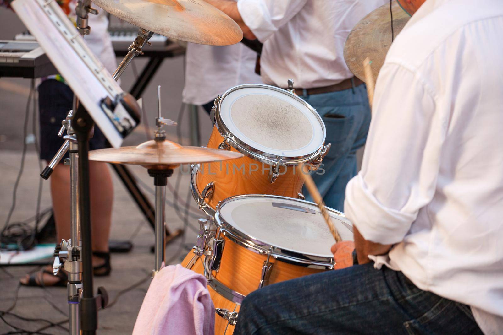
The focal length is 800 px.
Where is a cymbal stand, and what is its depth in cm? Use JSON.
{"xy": [161, 191], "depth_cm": 203.0}
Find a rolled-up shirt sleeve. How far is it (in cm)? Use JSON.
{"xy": [397, 156], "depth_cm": 162.8}
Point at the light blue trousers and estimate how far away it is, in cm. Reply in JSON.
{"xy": [342, 139], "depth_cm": 267.4}
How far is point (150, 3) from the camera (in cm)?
222.3
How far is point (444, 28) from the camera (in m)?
1.63
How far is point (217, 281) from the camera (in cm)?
208.7
